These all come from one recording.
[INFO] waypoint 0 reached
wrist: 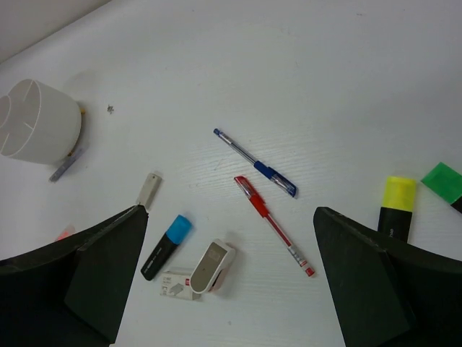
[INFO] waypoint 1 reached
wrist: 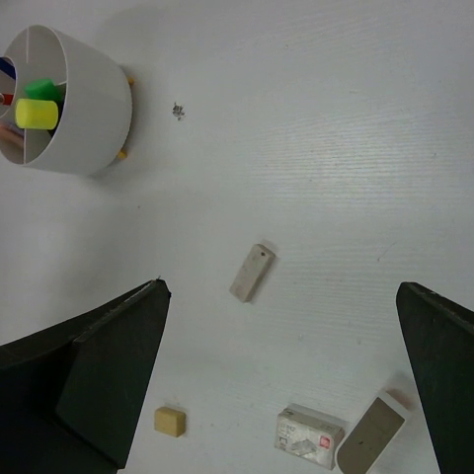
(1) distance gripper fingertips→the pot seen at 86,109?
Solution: around 0.339 metres
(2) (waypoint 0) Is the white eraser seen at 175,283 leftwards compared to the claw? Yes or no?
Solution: yes
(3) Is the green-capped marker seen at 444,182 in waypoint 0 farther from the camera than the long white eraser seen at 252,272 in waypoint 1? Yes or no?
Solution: no
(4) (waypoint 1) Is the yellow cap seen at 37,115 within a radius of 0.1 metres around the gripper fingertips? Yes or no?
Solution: no
